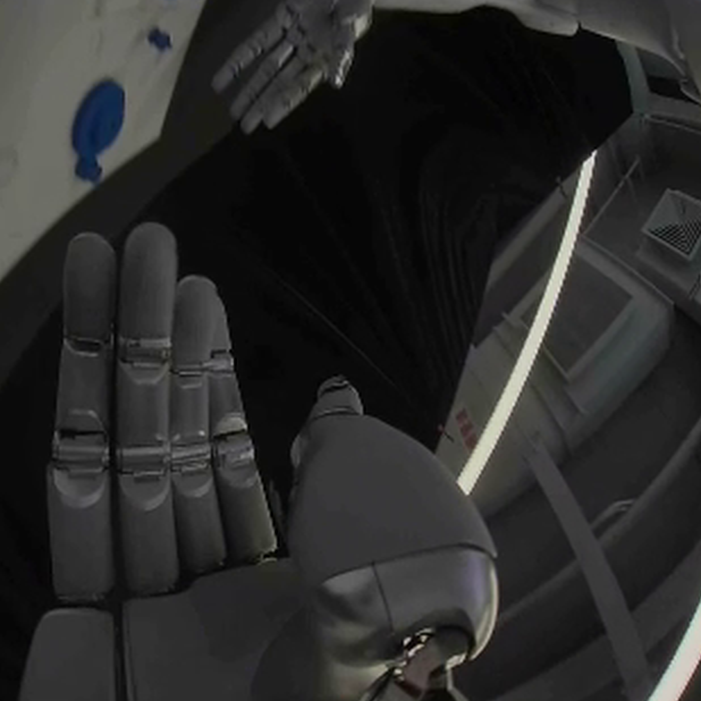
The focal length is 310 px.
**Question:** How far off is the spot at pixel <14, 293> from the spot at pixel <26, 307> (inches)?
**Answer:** 1.3 inches.

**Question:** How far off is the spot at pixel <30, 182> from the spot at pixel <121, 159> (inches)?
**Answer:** 5.6 inches.

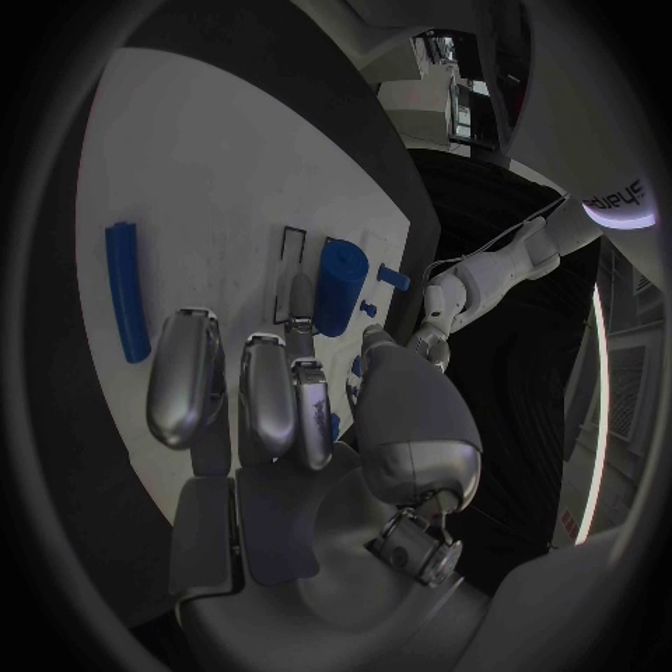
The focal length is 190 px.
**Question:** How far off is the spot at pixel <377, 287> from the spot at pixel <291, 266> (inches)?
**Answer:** 6.2 inches.

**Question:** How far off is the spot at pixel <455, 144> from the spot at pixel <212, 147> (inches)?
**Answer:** 73.9 inches.

